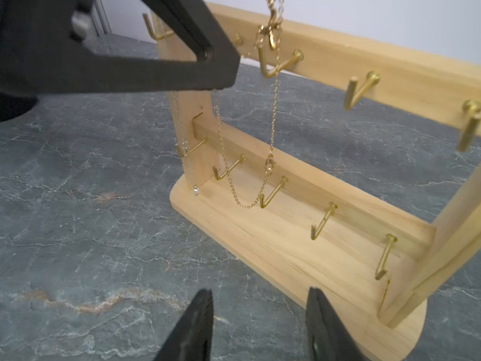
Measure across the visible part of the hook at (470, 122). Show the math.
True span ≈ 1.9 cm
Endpoints: (467, 147), (473, 100)
Span in the image = √((473 − 467)² + (147 − 100)²) = 47 px
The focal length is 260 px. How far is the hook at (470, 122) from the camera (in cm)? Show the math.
Depth = focal length × true span ÷ span in the image = 260 × 1.9 ÷ 47 = 10.5 cm
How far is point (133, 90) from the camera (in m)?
0.087
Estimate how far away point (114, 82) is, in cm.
8.0
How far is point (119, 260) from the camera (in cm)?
24.0
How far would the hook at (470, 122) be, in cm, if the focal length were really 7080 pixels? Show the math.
Depth = focal length × true span ÷ span in the image = 7080 × 1.9 ÷ 47 = 286.2 cm
